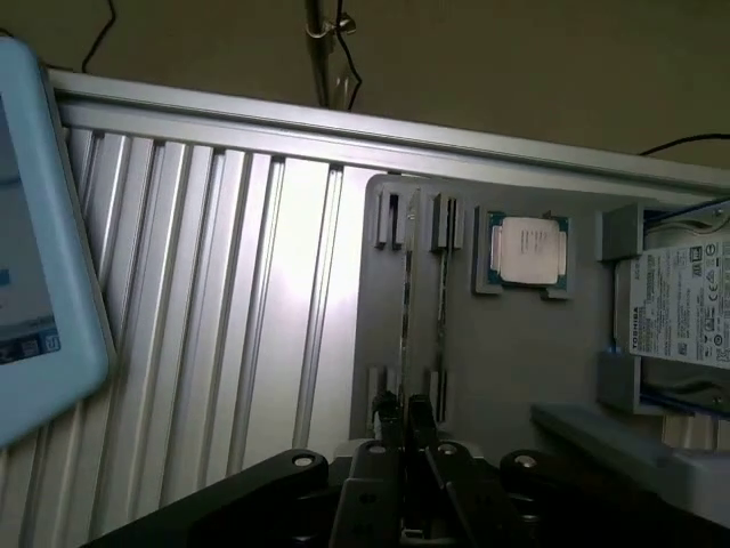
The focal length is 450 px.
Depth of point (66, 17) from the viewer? 43.7 in
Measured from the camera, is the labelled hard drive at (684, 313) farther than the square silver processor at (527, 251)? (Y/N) N
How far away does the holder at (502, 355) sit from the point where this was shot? 11.5 in
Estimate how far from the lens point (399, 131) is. 12.0 in
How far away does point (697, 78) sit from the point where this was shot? 48.1 in
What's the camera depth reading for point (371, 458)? 4.1 in
